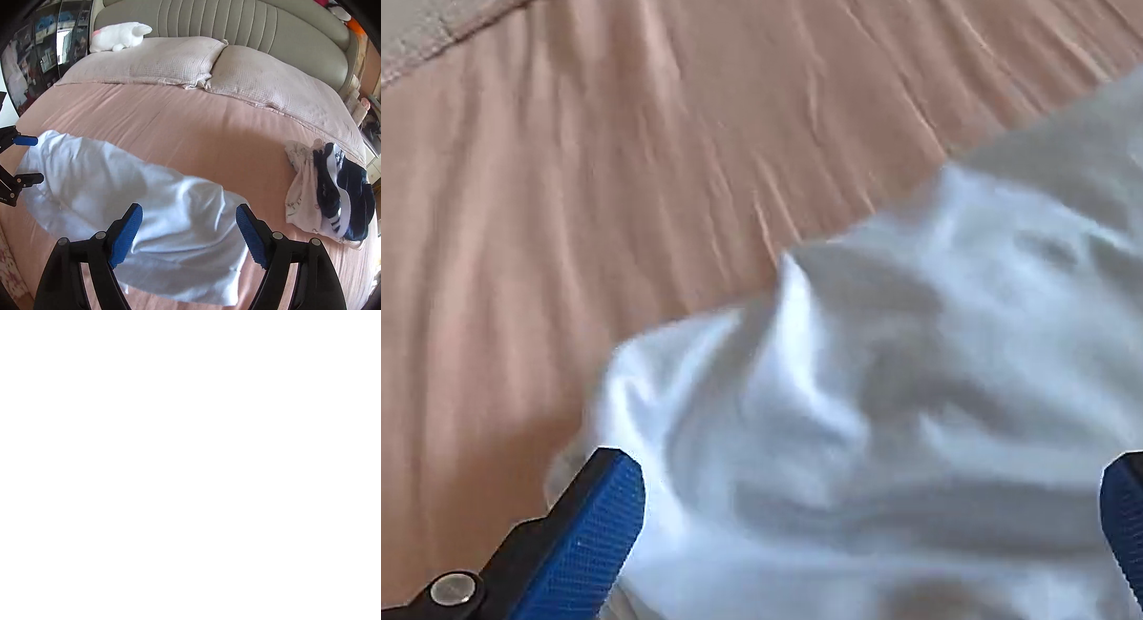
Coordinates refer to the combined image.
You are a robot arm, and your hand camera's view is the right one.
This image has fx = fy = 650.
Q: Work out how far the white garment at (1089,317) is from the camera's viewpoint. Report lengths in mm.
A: 131 millimetres
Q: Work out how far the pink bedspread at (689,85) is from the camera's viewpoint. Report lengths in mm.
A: 221 millimetres
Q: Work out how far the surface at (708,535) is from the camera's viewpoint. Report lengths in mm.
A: 131 millimetres
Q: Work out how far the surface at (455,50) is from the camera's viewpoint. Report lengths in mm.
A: 288 millimetres
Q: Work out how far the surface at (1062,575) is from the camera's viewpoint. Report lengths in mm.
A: 112 millimetres
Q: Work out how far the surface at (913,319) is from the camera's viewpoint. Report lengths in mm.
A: 137 millimetres
